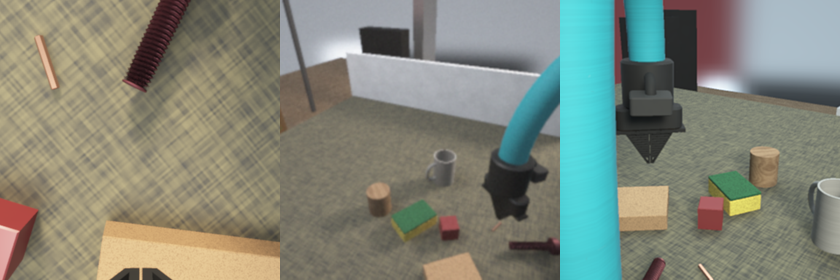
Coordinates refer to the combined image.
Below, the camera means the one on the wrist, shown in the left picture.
Operator: From the camera, how far is the box at 227,270?
Robot: Approx. 22.1 cm
Operator: Please compare the spot at 66,190 and the bolt at 173,7 and say which is nearer to the camera.
Robot: The bolt at 173,7
Operator: What is the distance between the camera and the spot at 93,169?
Robot: Approx. 24.0 cm
Operator: Judging from the image, how far is the spot at 93,169 from the bolt at 173,7?
Robot: Approx. 13.1 cm
